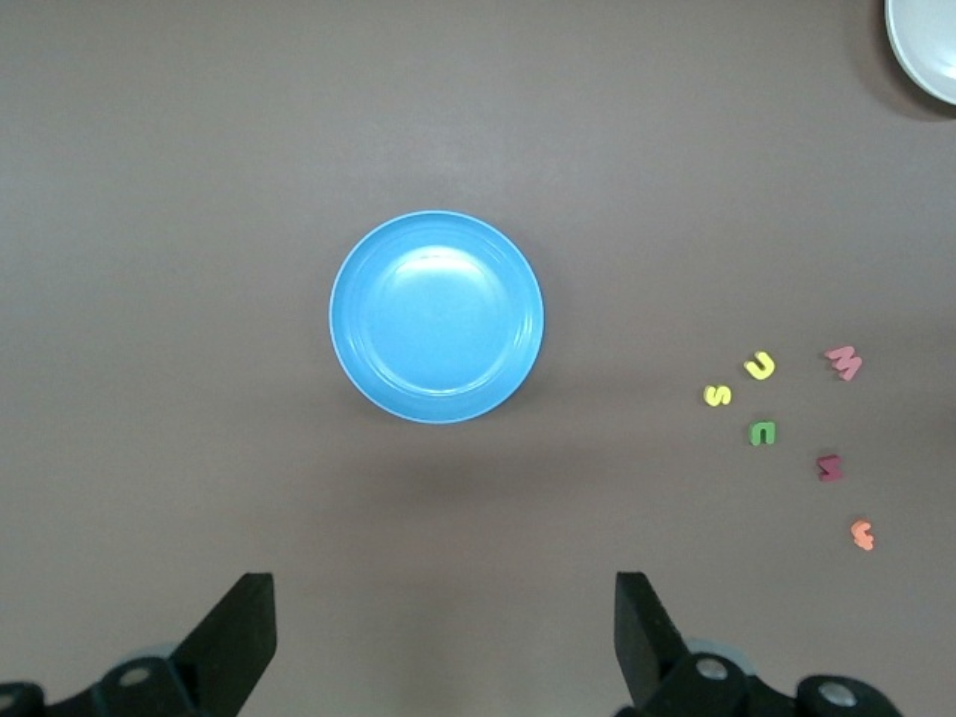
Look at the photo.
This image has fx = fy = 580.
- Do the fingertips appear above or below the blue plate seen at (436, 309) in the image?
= below
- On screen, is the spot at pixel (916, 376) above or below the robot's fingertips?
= above
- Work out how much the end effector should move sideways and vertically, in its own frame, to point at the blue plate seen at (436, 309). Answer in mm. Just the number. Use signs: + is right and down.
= (-34, -80)
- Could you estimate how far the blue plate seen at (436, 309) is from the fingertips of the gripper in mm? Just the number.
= 408
